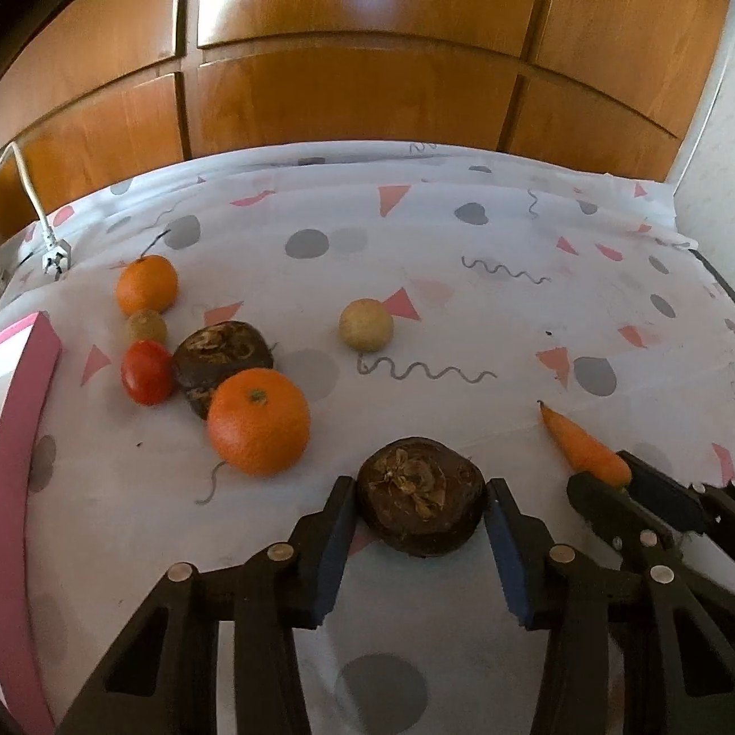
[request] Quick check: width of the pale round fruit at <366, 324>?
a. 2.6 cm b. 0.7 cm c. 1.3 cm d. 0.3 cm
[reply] a
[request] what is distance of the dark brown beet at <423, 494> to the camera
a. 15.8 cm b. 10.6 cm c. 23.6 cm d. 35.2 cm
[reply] b
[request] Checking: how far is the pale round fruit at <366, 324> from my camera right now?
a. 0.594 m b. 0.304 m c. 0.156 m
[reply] c
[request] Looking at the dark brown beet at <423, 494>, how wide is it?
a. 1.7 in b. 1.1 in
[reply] a
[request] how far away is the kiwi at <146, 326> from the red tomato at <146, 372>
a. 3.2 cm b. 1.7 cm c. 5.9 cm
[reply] a
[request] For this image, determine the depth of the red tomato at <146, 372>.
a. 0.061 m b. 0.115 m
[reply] b
